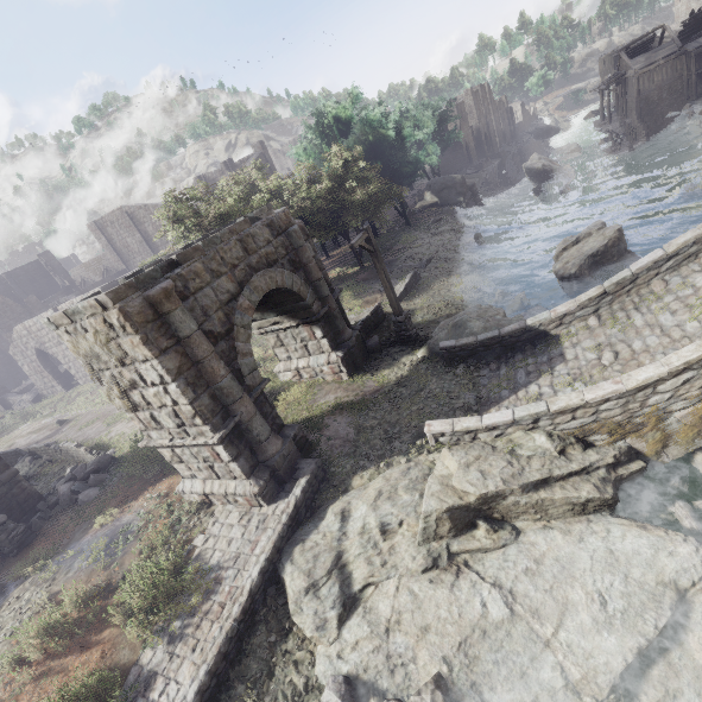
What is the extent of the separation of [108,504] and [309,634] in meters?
8.85

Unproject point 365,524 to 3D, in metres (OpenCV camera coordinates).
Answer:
(0.32, 3.80, 8.32)

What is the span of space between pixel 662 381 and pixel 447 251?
21.2m

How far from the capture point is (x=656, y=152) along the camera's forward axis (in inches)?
1394

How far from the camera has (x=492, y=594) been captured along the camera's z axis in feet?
22.0

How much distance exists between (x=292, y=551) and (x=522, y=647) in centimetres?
463

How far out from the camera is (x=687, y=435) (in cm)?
733

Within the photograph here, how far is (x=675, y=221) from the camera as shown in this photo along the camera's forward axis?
20467 mm

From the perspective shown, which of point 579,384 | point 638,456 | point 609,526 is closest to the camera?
point 609,526

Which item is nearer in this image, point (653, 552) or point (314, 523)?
point (653, 552)

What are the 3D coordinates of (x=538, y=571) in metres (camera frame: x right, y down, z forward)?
(3.40, 4.00, 6.84)

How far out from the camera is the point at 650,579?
244 inches

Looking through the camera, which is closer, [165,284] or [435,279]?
[165,284]

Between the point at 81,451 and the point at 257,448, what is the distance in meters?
11.1

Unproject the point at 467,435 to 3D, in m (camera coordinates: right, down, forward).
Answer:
(2.79, 2.02, 9.05)

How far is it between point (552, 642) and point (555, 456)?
326 cm

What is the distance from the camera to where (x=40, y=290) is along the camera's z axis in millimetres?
55147

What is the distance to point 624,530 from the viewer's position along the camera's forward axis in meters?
6.81

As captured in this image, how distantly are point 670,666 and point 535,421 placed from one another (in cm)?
422

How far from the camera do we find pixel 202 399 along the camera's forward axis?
868 cm

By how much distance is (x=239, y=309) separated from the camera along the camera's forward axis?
32.6ft

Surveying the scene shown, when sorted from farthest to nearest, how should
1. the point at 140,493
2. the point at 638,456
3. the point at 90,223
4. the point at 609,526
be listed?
the point at 90,223
the point at 140,493
the point at 638,456
the point at 609,526

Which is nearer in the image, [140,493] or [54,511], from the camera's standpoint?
[140,493]
